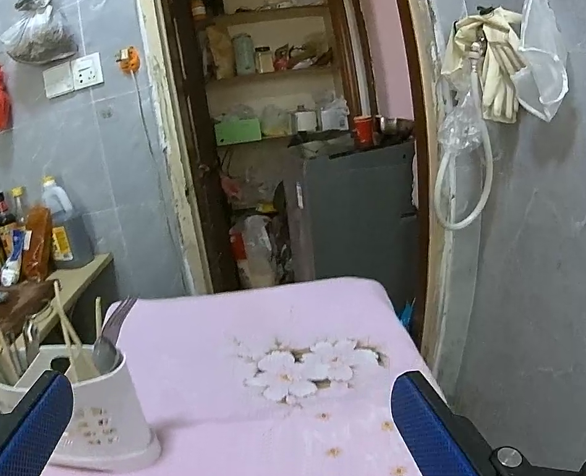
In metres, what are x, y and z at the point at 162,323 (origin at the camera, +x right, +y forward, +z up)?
(-0.215, 0.594, -0.141)

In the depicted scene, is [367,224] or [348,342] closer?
[348,342]

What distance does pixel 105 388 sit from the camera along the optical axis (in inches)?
11.44

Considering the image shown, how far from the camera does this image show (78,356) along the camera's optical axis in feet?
1.085

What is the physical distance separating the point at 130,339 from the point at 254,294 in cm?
22.8

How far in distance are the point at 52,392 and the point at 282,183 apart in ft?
5.732

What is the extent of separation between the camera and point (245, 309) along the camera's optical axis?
62.6 cm

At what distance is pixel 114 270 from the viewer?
0.988m

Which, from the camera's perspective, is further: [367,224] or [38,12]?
[367,224]

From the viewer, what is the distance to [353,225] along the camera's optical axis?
55.03 inches

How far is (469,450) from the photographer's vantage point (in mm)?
72

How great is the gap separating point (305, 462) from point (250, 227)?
1671 mm

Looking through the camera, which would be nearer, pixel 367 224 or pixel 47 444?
pixel 47 444

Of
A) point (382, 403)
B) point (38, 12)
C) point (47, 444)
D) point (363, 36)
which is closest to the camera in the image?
point (47, 444)

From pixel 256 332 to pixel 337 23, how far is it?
194.4cm

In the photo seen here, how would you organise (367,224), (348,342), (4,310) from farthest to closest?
(367,224)
(4,310)
(348,342)

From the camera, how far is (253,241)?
193.4 cm

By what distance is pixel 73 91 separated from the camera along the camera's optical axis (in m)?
0.819

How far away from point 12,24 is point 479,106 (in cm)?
122.6

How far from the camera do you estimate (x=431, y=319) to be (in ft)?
3.825

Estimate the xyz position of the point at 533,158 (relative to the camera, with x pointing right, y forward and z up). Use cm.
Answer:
(55.1, 72.7, 18.5)

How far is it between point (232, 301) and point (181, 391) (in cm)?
22.1

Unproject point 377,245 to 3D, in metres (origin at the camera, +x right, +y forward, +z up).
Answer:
(0.327, 1.440, -0.024)
